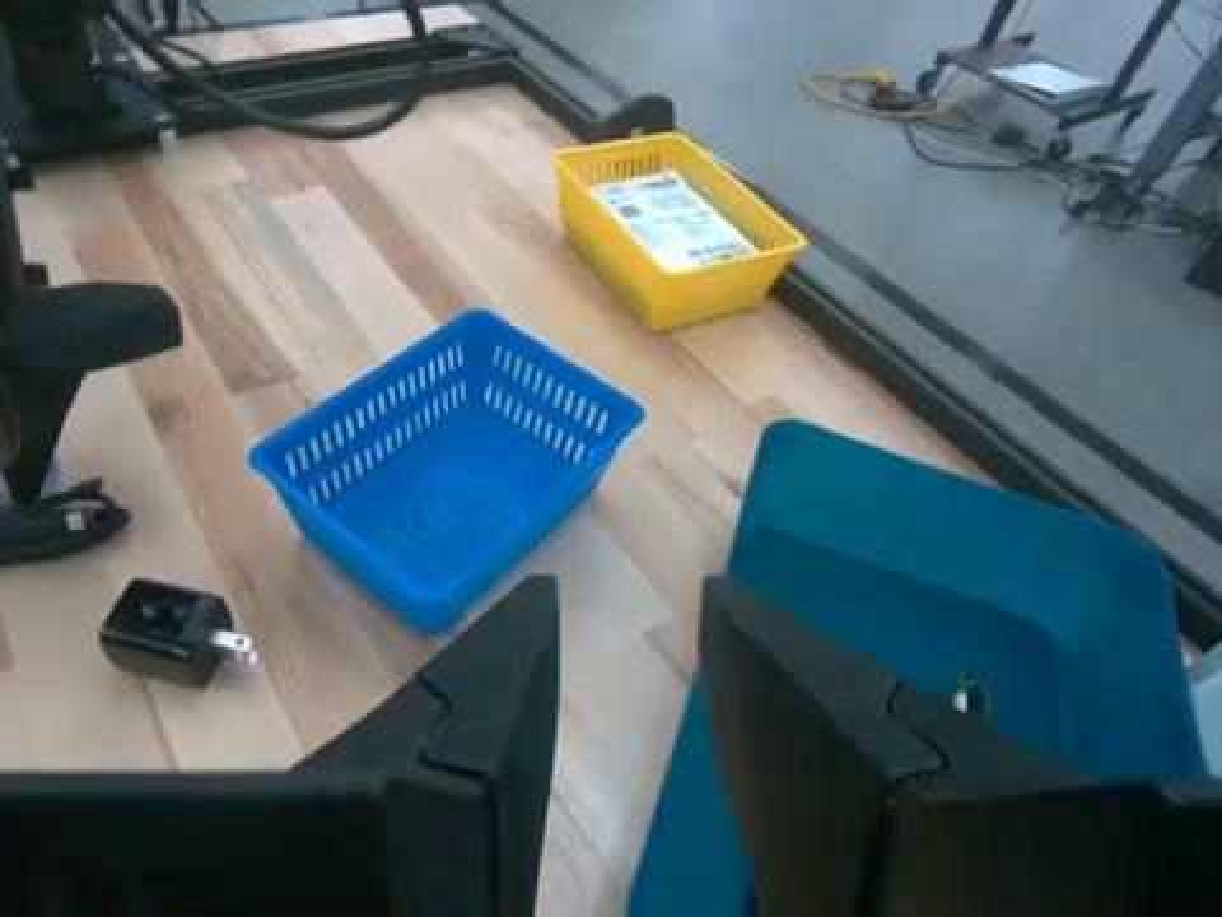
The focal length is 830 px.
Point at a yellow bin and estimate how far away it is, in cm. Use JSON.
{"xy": [678, 296], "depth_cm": 51.2}
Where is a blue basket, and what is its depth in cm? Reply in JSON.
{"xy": [434, 469], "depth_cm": 43.6}
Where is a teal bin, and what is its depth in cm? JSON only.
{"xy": [999, 597], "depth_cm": 41.7}
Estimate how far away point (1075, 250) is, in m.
2.44
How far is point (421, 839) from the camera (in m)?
0.04
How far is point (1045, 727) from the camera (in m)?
0.38
